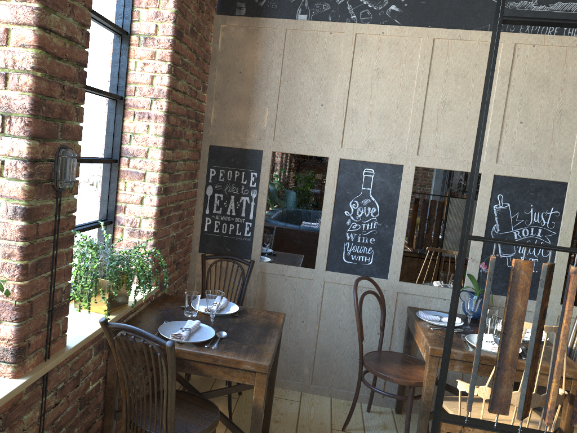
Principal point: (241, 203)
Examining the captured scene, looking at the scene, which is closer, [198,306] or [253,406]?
[253,406]

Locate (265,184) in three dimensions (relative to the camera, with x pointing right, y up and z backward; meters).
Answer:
(0.17, 0.13, -3.41)

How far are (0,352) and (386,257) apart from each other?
2.45 metres

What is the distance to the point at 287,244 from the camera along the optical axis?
11.2 feet

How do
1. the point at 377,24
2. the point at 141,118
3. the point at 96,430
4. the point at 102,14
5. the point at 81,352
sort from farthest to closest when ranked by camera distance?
the point at 377,24
the point at 141,118
the point at 102,14
the point at 96,430
the point at 81,352

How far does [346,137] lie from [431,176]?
0.60 metres

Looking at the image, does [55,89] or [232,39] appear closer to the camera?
[55,89]

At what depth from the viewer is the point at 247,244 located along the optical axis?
11.4 feet

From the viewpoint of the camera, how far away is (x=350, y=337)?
11.1ft

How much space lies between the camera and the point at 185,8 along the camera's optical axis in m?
2.76

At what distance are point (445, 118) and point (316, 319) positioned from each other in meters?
1.58

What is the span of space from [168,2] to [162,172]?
90 cm

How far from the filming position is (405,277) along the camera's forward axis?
3.30 m

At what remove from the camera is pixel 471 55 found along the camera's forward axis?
3.12 m

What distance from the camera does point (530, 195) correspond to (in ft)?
10.3

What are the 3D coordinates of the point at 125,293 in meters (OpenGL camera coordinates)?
(-0.55, -0.43, -2.38)

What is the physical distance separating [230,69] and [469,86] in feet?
5.07

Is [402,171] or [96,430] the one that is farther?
[402,171]

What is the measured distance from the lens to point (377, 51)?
3220 millimetres

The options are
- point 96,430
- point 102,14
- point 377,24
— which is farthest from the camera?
point 377,24

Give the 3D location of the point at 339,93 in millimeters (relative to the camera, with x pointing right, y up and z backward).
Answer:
(646, 724, -3275)

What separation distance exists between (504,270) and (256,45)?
2.20m

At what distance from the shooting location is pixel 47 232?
1652mm
